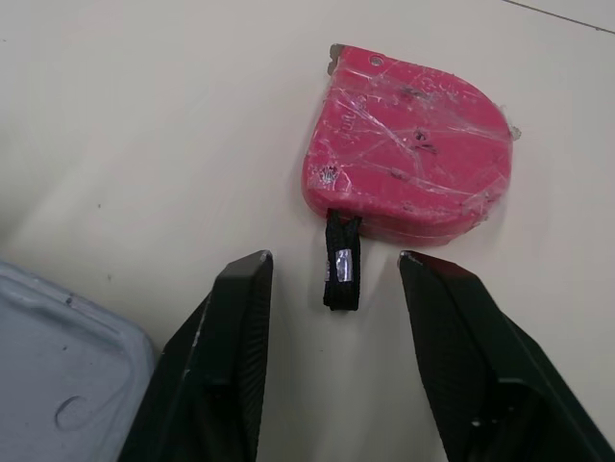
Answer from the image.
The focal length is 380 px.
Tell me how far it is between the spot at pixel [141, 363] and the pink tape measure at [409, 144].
approx. 8.6 cm
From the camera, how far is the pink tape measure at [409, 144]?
approx. 10.6 cm
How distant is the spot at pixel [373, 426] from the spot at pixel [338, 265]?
approx. 3.9 cm
